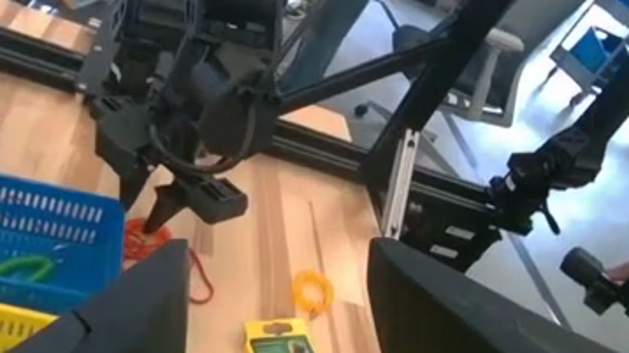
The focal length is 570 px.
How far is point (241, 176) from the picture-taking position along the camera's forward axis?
2.355ft

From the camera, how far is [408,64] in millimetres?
725

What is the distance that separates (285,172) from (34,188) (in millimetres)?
367

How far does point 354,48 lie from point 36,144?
2970 millimetres

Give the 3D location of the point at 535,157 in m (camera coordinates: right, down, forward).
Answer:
(0.318, -0.029, 0.883)

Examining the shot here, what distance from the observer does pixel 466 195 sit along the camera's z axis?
3.012ft

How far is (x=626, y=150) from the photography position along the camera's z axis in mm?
4843

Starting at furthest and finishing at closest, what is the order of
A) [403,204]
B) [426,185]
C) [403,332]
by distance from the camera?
[426,185], [403,204], [403,332]

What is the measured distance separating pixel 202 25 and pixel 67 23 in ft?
1.53

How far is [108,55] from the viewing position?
0.73 m

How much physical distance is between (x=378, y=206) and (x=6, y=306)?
540mm

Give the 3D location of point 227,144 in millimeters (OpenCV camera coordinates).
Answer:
(-67, -24, 429)

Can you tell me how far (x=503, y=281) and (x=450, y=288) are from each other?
8.640ft

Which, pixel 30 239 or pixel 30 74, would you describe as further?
pixel 30 74

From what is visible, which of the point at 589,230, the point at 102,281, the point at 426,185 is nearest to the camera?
the point at 102,281

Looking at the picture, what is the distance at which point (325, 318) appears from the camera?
59.7 cm

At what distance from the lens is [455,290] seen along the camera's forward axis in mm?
85

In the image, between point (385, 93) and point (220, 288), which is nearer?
point (220, 288)

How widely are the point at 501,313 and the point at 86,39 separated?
2.670ft

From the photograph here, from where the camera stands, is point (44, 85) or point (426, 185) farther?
point (426, 185)

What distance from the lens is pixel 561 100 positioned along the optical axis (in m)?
4.38

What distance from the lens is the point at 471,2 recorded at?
68.7cm

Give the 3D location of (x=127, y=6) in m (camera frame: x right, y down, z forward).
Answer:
(-0.218, -0.199, 0.635)
